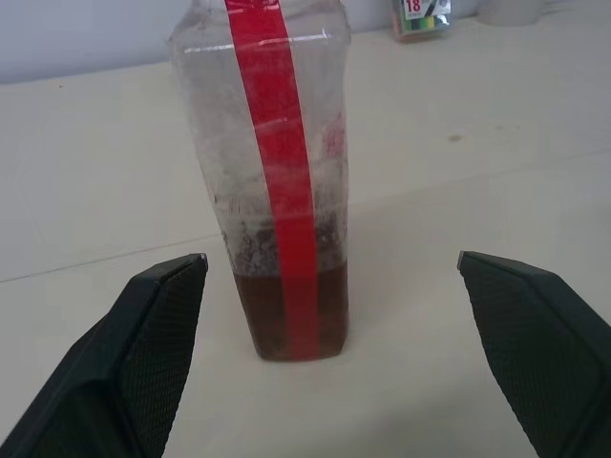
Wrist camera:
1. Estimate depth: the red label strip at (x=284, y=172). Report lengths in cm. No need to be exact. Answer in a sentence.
The range from the camera to the red label strip at (x=284, y=172) is 11 cm.
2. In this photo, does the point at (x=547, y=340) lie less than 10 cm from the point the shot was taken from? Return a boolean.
true
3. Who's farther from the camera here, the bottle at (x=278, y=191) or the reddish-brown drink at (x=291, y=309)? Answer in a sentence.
Comparing how far the bottle at (x=278, y=191) and the reddish-brown drink at (x=291, y=309) are from the camera, the farther is the reddish-brown drink.
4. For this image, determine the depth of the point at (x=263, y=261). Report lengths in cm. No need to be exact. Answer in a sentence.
The distance between the lens and the point at (x=263, y=261) is 13 cm.
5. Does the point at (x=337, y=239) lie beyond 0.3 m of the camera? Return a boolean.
false
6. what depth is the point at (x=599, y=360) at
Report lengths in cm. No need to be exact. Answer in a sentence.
Seen from the camera, the point at (x=599, y=360) lies at a depth of 6 cm.
